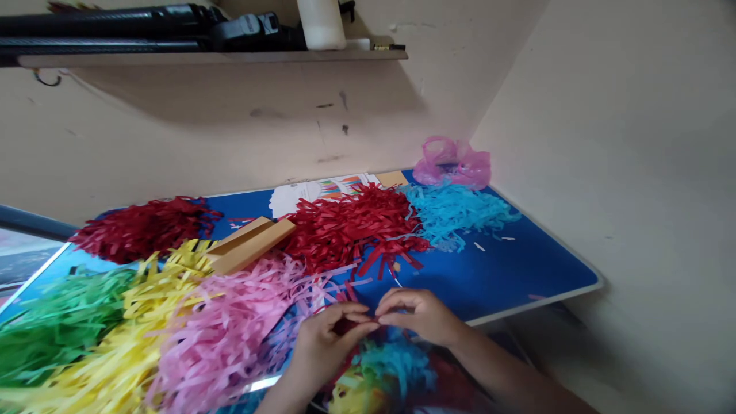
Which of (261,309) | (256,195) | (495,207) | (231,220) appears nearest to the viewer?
(261,309)

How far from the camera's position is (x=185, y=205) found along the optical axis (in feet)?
1.707

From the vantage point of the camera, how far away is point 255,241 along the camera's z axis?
0.364 meters

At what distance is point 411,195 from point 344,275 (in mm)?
328

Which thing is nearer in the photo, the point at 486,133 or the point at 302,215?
the point at 302,215

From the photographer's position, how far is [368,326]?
0.237 m

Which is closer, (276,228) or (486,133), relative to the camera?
(276,228)

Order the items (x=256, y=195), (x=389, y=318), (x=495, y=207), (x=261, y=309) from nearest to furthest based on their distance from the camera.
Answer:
1. (x=389, y=318)
2. (x=261, y=309)
3. (x=495, y=207)
4. (x=256, y=195)

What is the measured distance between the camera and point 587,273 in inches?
15.47

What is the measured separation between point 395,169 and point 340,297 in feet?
1.811

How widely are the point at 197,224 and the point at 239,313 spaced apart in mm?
334

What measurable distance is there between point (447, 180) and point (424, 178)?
114mm

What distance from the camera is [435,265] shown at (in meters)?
0.414

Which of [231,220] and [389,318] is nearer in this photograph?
[389,318]

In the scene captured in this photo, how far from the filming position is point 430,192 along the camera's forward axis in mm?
573

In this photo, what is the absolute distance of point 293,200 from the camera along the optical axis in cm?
56.6

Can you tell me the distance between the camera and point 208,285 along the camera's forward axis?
343 millimetres

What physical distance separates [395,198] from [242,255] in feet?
1.329

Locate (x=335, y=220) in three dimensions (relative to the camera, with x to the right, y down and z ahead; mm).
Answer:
(-93, 45, 459)

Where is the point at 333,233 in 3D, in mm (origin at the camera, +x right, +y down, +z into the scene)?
(-98, 89, 451)

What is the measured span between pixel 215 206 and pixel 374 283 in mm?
559

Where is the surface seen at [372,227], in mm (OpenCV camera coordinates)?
(-1, 67, 448)

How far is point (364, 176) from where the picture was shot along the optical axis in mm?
650
